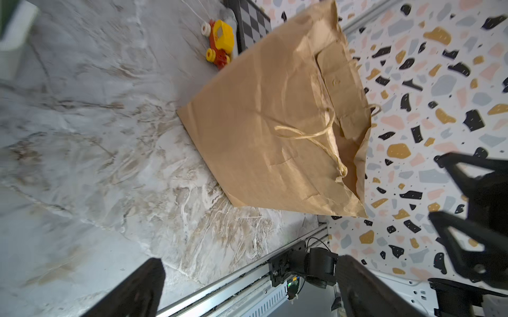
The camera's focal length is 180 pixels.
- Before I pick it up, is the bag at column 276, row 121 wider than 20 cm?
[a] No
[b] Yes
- b
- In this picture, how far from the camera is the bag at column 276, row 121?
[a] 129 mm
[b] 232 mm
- b
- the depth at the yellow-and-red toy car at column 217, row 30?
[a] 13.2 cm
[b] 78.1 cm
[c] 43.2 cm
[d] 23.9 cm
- c
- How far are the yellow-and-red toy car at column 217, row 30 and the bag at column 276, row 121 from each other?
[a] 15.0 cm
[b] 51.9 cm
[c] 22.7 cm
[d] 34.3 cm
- d
